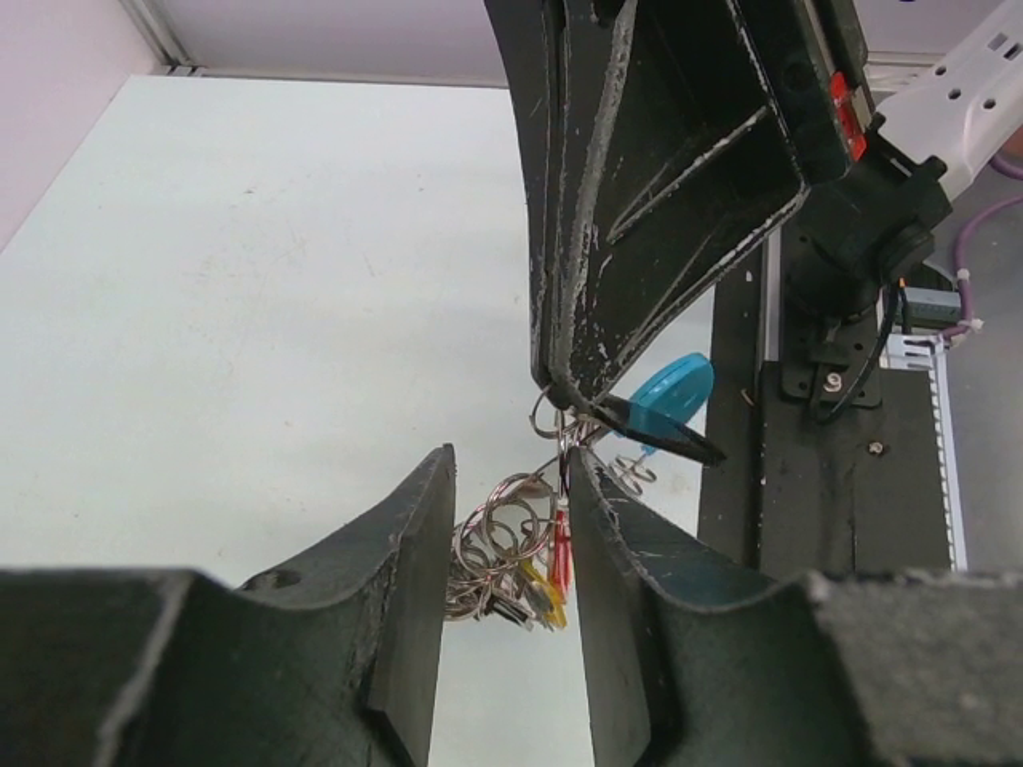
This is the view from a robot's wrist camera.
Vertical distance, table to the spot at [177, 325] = 0in
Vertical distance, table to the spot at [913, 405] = 0in
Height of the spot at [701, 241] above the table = 12in
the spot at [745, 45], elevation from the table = 13in
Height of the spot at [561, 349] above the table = 12in
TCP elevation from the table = 12in
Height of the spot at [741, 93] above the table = 13in
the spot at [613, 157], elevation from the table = 13in
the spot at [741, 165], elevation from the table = 12in
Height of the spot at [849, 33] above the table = 13in
